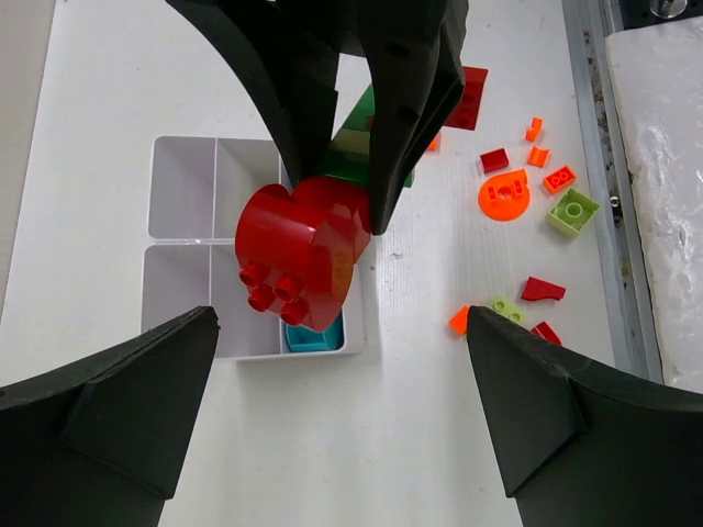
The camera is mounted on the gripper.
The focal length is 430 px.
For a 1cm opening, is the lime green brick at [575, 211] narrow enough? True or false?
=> false
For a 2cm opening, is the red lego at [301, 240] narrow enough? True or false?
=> false
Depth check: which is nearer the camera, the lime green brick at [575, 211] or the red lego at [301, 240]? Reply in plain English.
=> It's the red lego.
